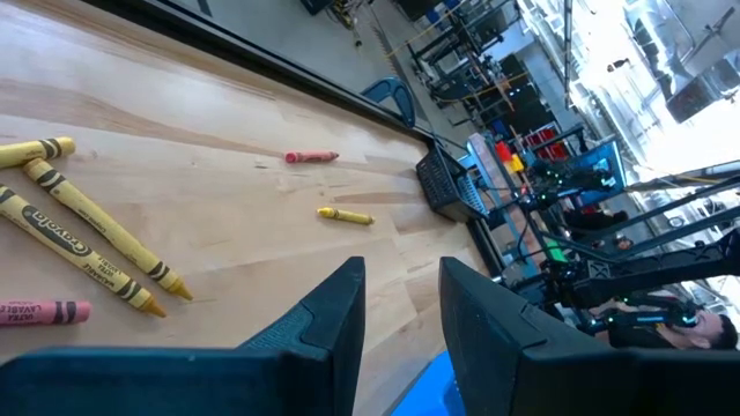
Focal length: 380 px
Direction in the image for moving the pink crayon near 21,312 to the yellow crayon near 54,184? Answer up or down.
Up
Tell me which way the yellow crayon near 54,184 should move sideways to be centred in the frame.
Right
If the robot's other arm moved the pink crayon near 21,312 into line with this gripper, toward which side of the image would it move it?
Right
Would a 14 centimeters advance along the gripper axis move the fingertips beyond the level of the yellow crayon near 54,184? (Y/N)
Y
